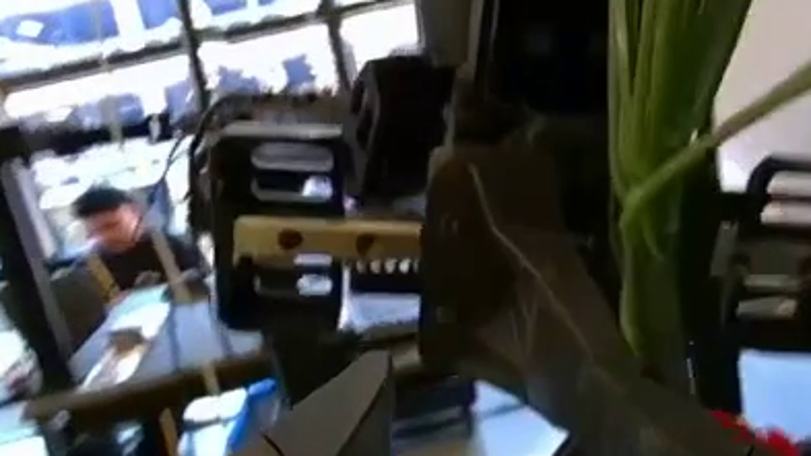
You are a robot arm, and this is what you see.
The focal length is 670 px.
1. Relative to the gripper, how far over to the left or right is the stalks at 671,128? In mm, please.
Right 30 millimetres
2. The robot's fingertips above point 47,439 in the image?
Yes
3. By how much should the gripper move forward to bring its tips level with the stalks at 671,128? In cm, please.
1.7 centimetres
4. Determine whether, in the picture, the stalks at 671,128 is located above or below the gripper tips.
Above
